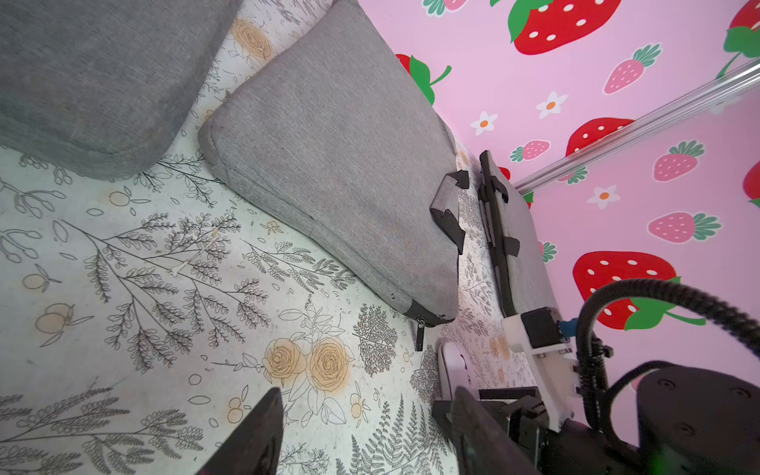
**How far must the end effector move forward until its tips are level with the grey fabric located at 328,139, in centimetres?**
20.7

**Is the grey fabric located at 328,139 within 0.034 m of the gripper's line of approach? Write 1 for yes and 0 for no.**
0

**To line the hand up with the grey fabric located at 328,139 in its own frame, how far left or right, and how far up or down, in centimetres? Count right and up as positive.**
[-4.1, 5.9]

